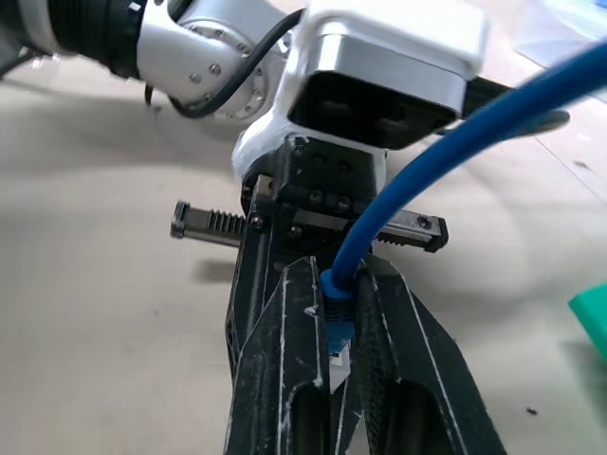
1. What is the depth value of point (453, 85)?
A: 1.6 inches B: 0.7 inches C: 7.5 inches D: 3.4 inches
D: 3.4 inches
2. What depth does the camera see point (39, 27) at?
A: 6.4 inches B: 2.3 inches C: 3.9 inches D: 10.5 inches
A: 6.4 inches
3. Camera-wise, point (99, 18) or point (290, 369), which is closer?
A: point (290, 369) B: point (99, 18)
A: point (290, 369)
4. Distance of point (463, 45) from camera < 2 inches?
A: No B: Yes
A: No
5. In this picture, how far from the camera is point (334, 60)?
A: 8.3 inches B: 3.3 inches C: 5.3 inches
B: 3.3 inches
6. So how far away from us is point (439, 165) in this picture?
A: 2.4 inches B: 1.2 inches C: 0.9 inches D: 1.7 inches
A: 2.4 inches
